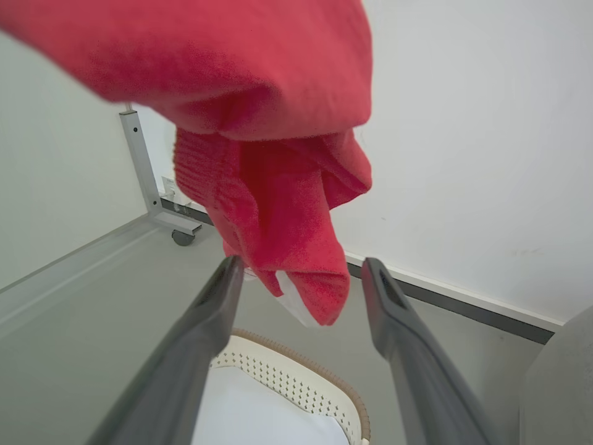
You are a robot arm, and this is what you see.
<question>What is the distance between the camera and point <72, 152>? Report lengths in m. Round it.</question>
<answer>Maybe 0.72 metres.</answer>
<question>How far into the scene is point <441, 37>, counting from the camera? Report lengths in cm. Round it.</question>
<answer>Point <441, 37> sits about 50 centimetres away.</answer>
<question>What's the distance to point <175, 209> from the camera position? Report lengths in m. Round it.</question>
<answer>The depth is 1.04 metres.</answer>
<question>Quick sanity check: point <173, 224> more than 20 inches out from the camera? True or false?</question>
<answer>true</answer>
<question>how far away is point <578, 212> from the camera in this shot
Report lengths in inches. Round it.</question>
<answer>Close to 19 inches.</answer>
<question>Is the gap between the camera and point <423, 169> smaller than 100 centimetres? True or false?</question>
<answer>true</answer>
